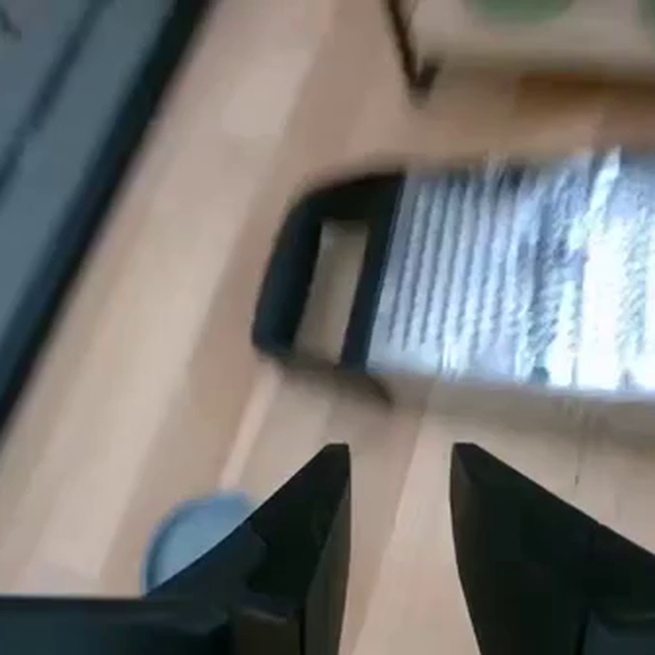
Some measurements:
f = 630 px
### What's the forward offset of the metal grater at <595, 273> from the fingertips along the tool axis?
[A] 0.150 m [B] 0.071 m [C] 0.315 m [D] 0.662 m
A

### how much sideways and how much vertical for the gripper to target the metal grater at <595, 273>
[A] left: 0.091 m, up: 0.001 m [B] right: 0.091 m, up: 0.001 m
B

